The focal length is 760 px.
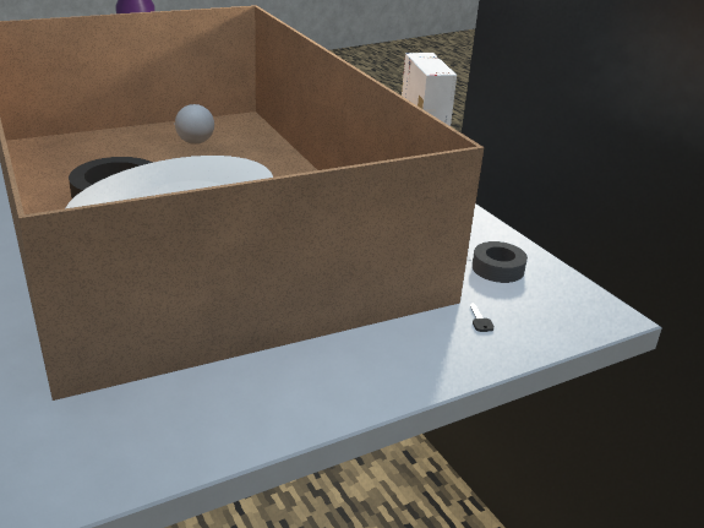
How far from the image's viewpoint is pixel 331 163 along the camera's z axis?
1.001 m

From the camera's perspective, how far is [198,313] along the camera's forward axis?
646 mm

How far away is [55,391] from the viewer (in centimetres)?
61.9

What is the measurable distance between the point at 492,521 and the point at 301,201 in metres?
1.286

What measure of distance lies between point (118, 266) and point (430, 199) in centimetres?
28.4

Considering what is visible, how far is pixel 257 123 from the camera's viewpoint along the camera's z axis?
1.189 metres

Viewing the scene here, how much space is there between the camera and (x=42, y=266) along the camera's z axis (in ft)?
1.841

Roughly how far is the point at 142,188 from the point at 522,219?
79.4 centimetres

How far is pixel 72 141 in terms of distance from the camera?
108.8 cm

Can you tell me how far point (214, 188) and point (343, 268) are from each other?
154 mm

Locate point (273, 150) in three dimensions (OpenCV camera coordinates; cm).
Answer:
(-11.4, -16.5, 109.9)

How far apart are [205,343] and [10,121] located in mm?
605

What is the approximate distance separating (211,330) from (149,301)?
0.065m

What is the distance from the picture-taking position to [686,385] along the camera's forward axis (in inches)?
46.48

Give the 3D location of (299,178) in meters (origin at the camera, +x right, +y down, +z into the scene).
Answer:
(-0.043, -0.071, 0.625)

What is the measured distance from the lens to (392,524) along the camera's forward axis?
5.510ft

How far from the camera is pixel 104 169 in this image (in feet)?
3.192

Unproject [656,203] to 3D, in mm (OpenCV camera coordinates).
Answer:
(453, -90, 1154)
